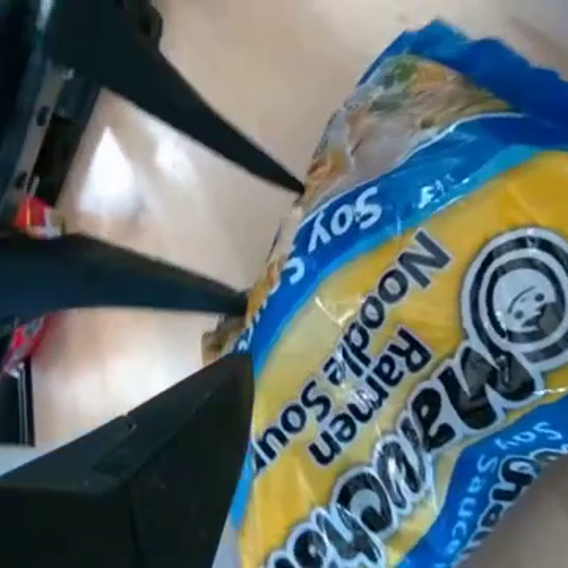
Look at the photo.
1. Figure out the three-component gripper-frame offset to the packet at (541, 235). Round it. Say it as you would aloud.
Right: two centimetres / up: three centimetres / back: two centimetres
